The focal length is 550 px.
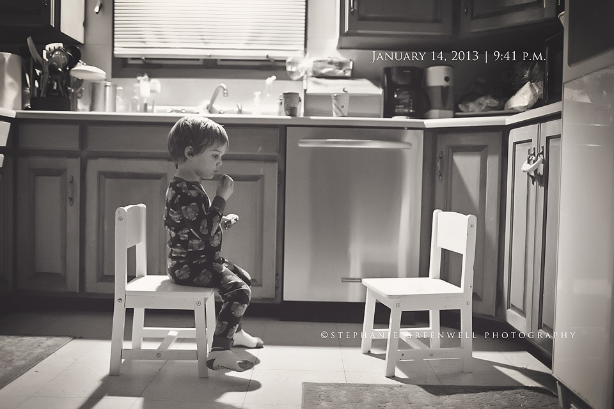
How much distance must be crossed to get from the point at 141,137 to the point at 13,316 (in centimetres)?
96

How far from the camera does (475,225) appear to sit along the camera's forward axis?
66.9 inches

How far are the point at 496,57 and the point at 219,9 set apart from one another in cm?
149

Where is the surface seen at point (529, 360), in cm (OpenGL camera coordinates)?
(79, -55, -194)

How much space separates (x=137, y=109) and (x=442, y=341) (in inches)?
74.8

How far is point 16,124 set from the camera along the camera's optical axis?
2.39 meters

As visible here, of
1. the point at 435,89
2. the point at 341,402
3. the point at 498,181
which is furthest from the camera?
the point at 435,89

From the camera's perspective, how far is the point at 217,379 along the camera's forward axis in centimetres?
166

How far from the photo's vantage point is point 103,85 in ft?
8.89

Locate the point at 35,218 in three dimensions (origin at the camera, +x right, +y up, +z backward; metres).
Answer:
(-1.19, -0.06, -2.40)

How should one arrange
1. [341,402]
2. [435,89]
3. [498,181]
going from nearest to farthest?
[341,402]
[498,181]
[435,89]

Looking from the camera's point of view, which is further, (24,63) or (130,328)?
(24,63)

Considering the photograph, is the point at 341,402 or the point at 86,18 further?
the point at 86,18

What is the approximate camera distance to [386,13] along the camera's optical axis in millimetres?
2611

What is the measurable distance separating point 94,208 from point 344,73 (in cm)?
135

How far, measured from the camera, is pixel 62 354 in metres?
1.88

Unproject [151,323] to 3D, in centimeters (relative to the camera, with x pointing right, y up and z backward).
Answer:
(-66, -50, -230)

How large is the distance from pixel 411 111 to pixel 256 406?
1700 mm

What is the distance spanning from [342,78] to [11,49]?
179cm

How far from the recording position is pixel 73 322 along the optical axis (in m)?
2.28

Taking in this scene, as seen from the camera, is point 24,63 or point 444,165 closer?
point 444,165

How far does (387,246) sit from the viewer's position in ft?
7.65

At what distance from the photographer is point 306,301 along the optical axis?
236 centimetres
